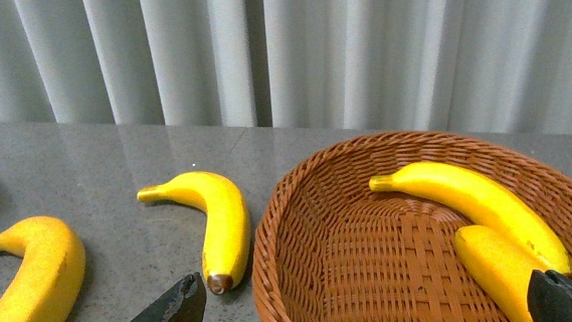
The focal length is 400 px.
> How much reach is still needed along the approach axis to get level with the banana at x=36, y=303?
Around 0.115 metres to go.
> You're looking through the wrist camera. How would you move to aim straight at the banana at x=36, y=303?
The move is 0.199 metres left and 0.127 metres down.
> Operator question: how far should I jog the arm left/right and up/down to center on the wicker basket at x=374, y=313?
Needs 0.028 metres right and 0.147 metres down to point at the wicker basket.
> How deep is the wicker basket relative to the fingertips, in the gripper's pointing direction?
About 0.127 metres along the axis.
